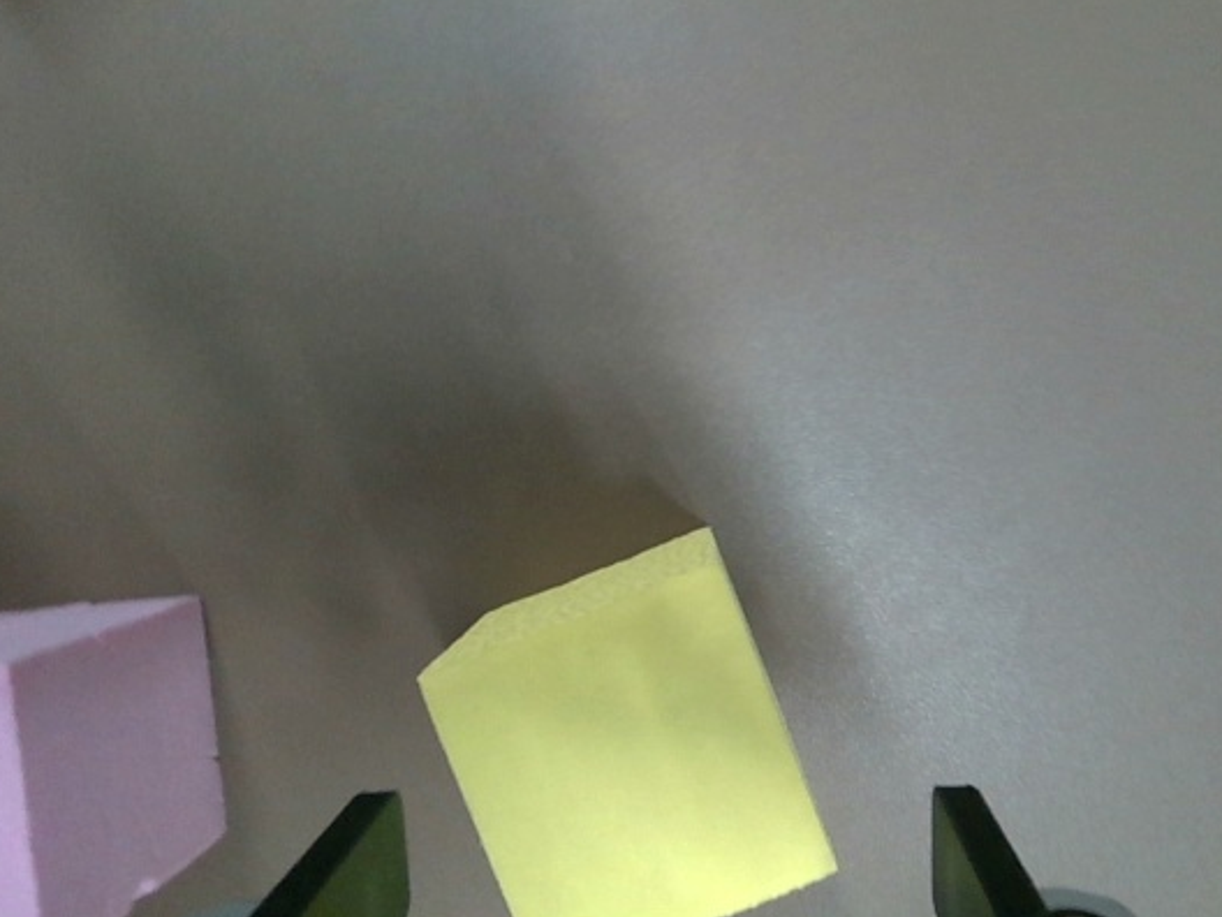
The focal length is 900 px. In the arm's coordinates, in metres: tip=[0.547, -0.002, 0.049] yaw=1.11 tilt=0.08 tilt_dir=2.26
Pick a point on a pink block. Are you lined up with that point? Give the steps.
Pink block: pixel (105, 802)
Going straight down, the gripper lands at: (670, 802)
Offset right in the picture ≈ -0.114 m
Offset up in the picture ≈ -0.005 m
Picture right, in the arm's axes = (cos(yaw), sin(yaw)) = (cos(1.11), sin(1.11)) = (0.445, 0.896)
Picture up, in the arm's axes = (-sin(yaw), cos(yaw)) = (-0.896, 0.445)
Move = offset right × picture right + offset up × picture up = -0.114 × (0.445, 0.896) + (-0.005) × (-0.896, 0.445) = (-0.046, -0.104) m
Goal = tip + move = (0.547, -0.002) + (-0.046, -0.104) = (0.501, -0.106) m
Distance to move = √((-0.046)² + (-0.104)²) = 0.114 m
Lined up (within 0.02 m)? 0.114 ≥ 0.02, so no
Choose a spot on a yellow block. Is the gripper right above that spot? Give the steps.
Yellow block: pixel (602, 709)
Going straight down, the gripper lands at: (670, 802)
Offset right in the picture ≈ -0.012 m
Offset up in the picture ≈ 0.019 m
Picture right, in the arm's axes = (cos(yaw), sin(yaw)) = (cos(1.11), sin(1.11)) = (0.445, 0.896)
Picture up, in the arm's axes = (-sin(yaw), cos(yaw)) = (-0.896, 0.445)
Move = offset right × picture right + offset up × picture up = -0.012 × (0.445, 0.896) + 0.019 × (-0.896, 0.445) = (-0.022, -0.002) m
Goal = tip + move = (0.547, -0.002) + (-0.022, -0.002) = (0.525, -0.004) m
Distance to move = √((-0.022)² + (-0.002)²) = 0.022 m
Lined up (within 0.02 m)? 0.022 ≥ 0.02, so no
